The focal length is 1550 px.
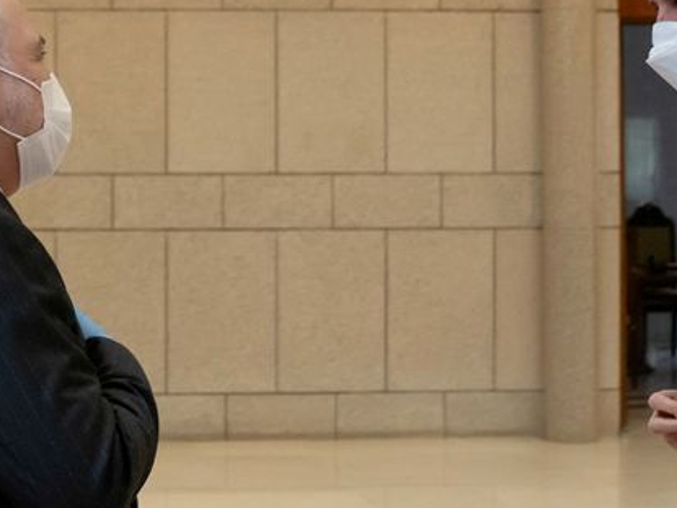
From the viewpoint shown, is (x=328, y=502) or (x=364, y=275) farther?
(x=364, y=275)

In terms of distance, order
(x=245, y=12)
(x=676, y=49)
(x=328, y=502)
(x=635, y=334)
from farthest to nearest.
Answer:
(x=635, y=334)
(x=245, y=12)
(x=328, y=502)
(x=676, y=49)

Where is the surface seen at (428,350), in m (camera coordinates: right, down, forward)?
(0.54, 0.58, 9.31)

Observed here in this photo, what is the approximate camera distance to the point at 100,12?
9216mm

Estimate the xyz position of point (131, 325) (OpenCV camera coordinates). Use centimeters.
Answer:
(-122, 42, 926)

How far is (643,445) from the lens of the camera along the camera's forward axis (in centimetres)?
900

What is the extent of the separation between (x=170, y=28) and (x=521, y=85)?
6.99 ft

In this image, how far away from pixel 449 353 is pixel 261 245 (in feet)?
4.24

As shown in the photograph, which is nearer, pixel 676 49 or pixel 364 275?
pixel 676 49

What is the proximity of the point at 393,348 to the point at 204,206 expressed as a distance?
4.62 feet

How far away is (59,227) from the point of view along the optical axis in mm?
9260

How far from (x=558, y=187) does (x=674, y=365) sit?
3.93 metres

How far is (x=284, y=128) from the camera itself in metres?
9.28

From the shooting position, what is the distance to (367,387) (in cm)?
929

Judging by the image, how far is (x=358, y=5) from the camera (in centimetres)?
926

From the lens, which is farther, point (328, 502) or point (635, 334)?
point (635, 334)

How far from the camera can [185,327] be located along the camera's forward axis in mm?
9266

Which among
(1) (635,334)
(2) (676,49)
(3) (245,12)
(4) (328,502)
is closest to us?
(2) (676,49)

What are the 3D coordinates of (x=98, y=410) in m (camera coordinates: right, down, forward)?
(-0.29, 0.19, 1.89)

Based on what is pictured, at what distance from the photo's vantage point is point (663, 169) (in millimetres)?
13313

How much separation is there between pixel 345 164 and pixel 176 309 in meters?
1.32

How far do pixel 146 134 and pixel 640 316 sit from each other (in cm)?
456

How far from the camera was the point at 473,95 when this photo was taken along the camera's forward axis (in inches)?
367
